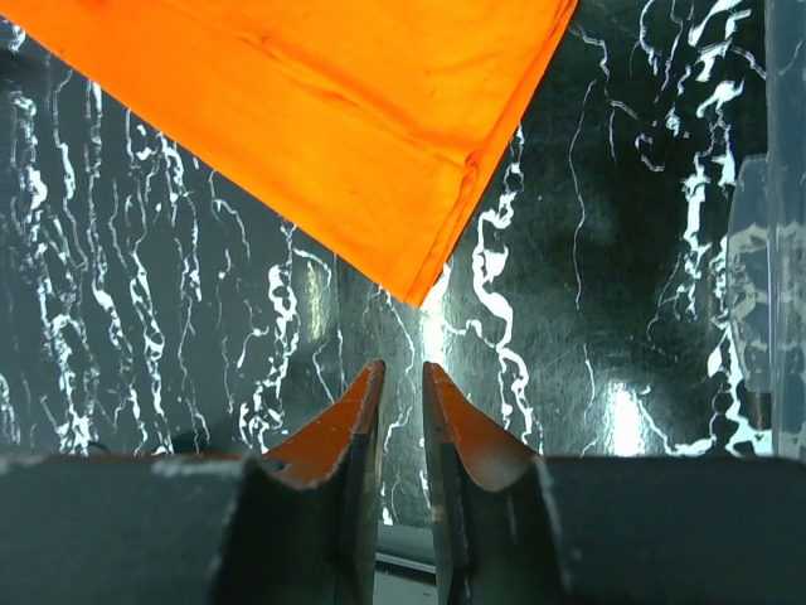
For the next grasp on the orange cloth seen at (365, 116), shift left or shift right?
left
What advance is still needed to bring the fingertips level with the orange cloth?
9 inches
